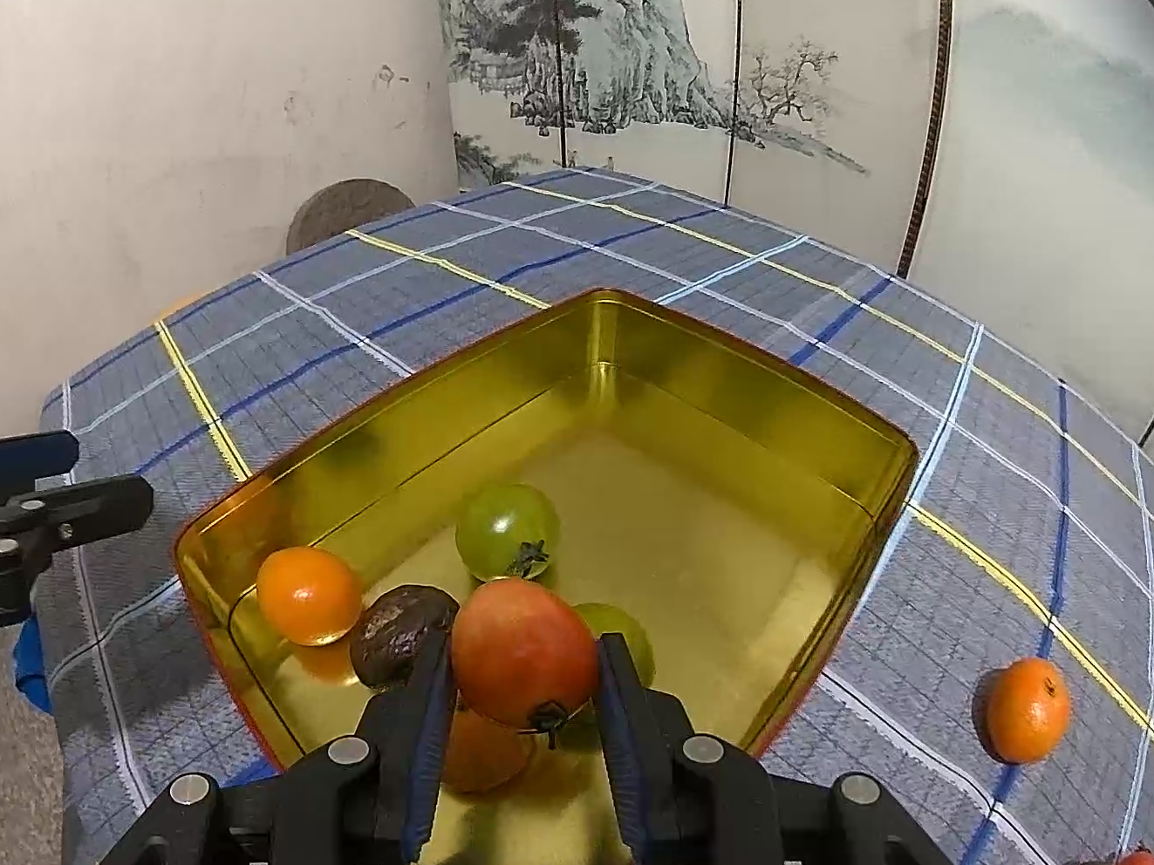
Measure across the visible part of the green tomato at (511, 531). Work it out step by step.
Real size ~ 3.6 cm
Edge pixels: (456, 535), (559, 528)
Apparent size = sqrt((559 - 456)**2 + (535 - 528)**2) = 103 px
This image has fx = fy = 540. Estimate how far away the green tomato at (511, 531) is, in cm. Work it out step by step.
Depth = focal length * real size / apparent size = 540 * 3.6 / 103 = 18.9 cm
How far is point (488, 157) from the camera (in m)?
1.423
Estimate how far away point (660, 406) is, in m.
0.264
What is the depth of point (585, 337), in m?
0.269
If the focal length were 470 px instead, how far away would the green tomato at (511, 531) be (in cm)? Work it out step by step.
Depth = focal length * real size / apparent size = 470 * 3.6 / 103 = 16.4 cm
